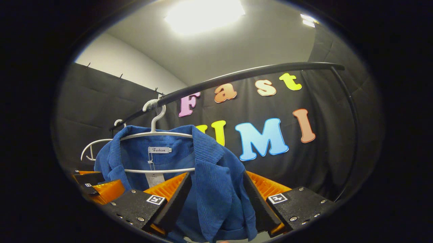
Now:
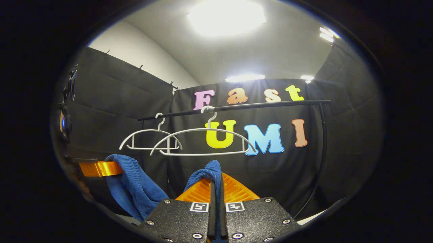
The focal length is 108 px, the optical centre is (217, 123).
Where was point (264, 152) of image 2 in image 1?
[263, 154]
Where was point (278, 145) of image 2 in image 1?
[280, 144]
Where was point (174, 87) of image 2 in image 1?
[159, 94]
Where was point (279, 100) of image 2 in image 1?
[274, 90]
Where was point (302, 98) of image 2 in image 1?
[300, 86]
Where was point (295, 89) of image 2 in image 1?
[290, 77]
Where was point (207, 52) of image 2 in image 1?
[192, 54]
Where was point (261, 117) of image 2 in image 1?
[255, 112]
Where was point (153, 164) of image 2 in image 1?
hidden
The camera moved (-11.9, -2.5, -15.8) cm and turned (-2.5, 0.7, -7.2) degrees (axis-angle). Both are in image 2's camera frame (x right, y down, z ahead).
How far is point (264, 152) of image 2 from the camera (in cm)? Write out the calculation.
Same point in image 1: (263, 154)
Lens distortion: too large to triangulate
Depth ≈ 84.7 cm
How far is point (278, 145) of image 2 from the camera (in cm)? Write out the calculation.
Same point in image 1: (280, 144)
Lens distortion: too large to triangulate
Depth ≈ 82.3 cm
